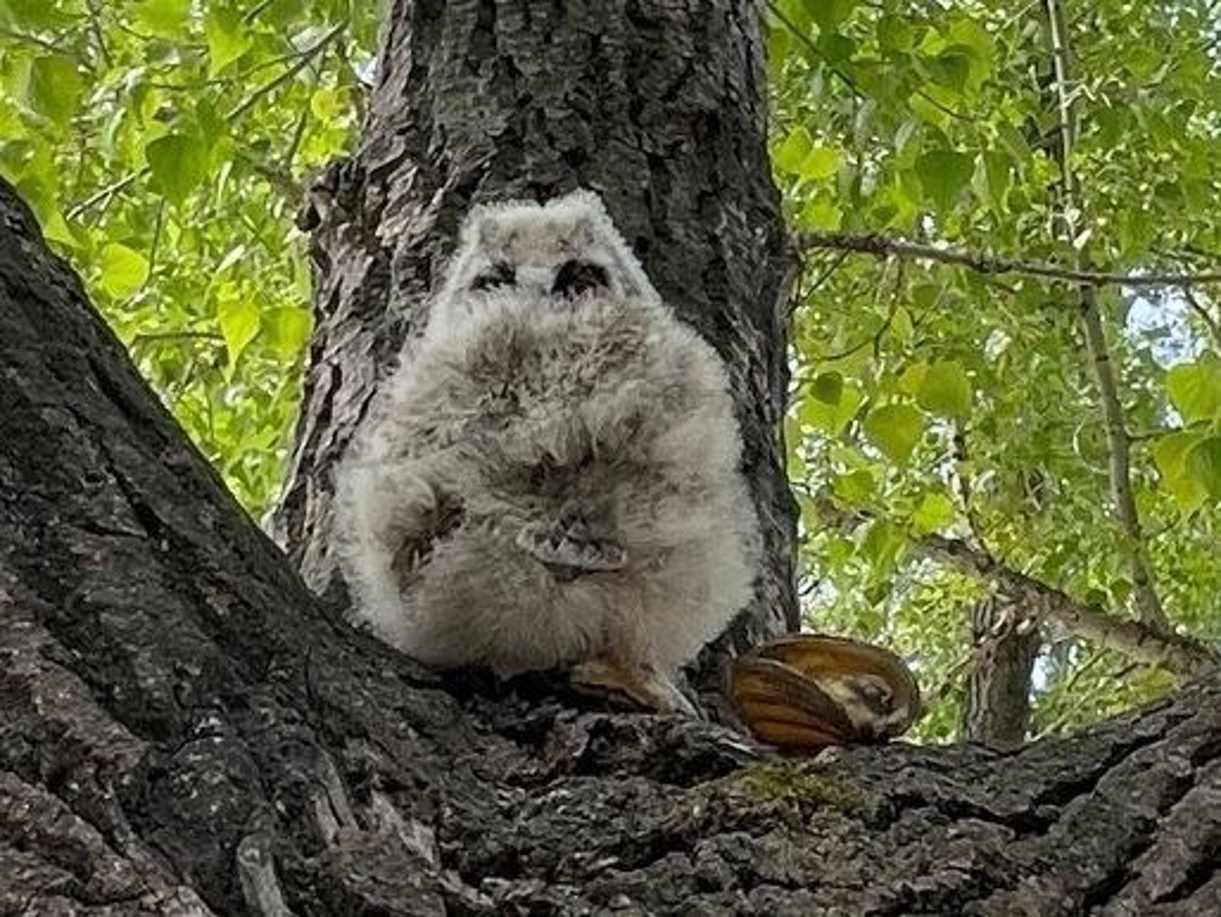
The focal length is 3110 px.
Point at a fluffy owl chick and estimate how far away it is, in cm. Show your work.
Position in the image: (549, 469)
Edge pixels: (530, 207), (573, 678)
Span in the image = √((573 - 530)² + (678 - 207)²) = 473 px
Physical span ≈ 24.0 cm
Distance from the camera = focal length · physical span / span in the image = 3110 · 24.0 / 473 = 157.8 cm
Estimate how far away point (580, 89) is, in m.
2.015
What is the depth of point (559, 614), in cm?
156.9
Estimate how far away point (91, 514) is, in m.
1.406
